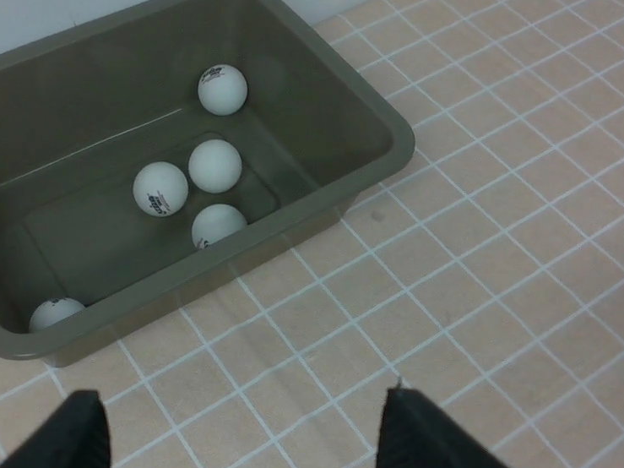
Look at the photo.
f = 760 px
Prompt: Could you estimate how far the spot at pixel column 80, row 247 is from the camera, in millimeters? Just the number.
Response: 537

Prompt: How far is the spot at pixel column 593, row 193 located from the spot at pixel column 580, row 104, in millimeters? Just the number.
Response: 100

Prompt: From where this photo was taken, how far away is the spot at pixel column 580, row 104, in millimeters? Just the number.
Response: 685

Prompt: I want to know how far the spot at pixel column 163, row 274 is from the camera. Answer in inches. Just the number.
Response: 16.9

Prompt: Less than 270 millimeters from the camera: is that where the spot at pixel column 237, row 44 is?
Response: no

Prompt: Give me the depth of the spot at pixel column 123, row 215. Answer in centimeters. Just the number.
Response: 55.8

